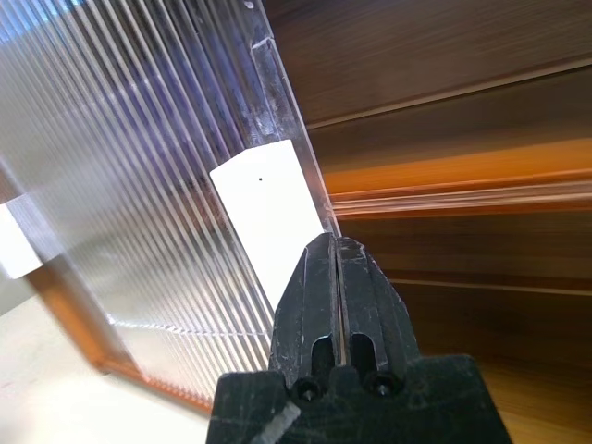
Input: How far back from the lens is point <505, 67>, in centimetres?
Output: Estimated at 13.5 cm.
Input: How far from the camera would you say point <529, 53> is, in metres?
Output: Approximately 0.129 m.
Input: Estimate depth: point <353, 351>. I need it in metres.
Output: Approximately 0.072 m.
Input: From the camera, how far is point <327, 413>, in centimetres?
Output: Close to 5.7 cm.
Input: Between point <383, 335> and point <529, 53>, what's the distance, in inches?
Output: Around 4.8 in, point to point.
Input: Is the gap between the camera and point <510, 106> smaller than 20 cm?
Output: Yes
